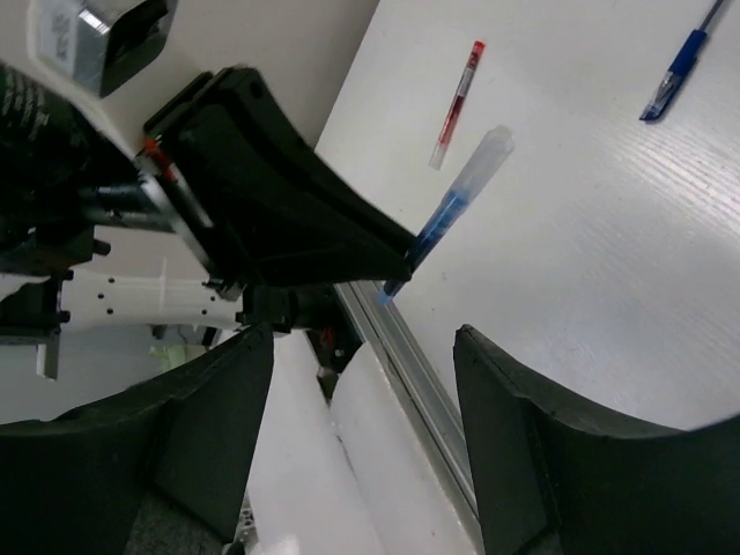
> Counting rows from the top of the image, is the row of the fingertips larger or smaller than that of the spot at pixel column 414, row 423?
smaller
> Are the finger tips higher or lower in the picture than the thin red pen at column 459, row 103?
lower
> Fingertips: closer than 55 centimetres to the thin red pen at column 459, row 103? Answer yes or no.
yes
